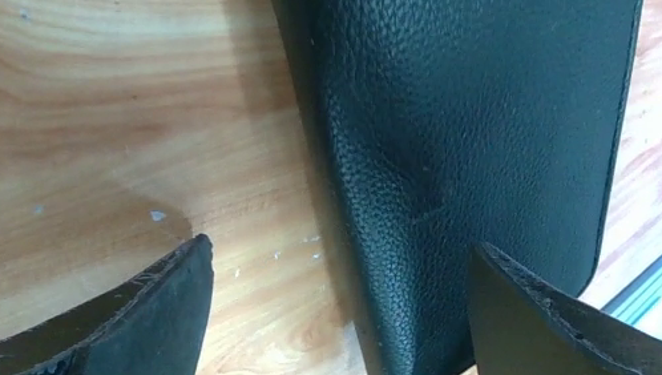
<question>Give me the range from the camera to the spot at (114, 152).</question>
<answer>128 mm</answer>
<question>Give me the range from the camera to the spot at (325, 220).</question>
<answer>188 mm</answer>
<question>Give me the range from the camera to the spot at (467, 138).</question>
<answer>184 mm</answer>
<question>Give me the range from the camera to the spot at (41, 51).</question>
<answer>109 mm</answer>
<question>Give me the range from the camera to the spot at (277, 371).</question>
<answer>206 mm</answer>
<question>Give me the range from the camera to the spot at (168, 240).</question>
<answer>149 mm</answer>
